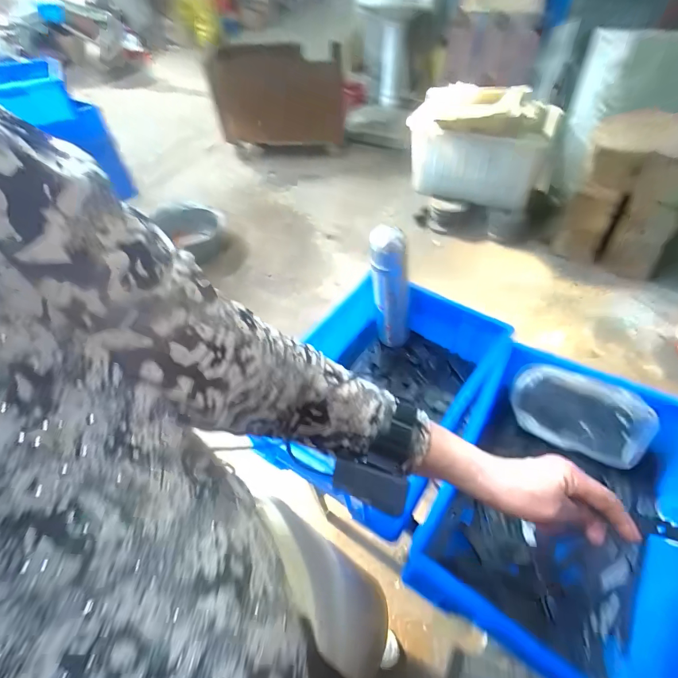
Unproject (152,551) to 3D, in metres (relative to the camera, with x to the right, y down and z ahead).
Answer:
(-0.066, 0.077, 0.138)

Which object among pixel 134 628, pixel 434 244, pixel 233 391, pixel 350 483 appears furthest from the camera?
pixel 434 244

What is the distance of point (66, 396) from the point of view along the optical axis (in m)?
0.131

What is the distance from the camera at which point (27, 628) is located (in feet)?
0.373

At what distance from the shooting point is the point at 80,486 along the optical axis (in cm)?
12.8

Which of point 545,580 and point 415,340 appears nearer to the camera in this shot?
point 545,580

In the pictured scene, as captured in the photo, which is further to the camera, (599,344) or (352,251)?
(352,251)

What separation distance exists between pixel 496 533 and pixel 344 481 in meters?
0.339

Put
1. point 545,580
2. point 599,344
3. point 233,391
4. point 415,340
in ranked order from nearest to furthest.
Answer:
point 233,391 < point 545,580 < point 415,340 < point 599,344

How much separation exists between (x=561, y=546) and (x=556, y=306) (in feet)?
4.771

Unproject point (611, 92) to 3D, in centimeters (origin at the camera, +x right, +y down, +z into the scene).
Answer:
(143.1, -128.2, 188.8)

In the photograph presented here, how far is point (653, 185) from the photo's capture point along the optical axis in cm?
154.2

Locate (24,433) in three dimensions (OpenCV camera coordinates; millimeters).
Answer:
(-93, 29, 121)

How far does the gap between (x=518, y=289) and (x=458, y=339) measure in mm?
1283

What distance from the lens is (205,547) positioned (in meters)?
0.155

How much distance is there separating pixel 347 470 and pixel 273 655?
7.51 inches

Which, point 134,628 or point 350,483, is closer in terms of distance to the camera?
point 134,628

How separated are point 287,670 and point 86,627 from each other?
0.264ft

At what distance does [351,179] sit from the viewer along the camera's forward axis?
2.579m

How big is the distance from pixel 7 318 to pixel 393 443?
0.273m

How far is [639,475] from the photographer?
0.543 m

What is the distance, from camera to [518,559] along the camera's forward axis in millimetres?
498

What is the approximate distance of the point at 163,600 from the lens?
0.442 feet
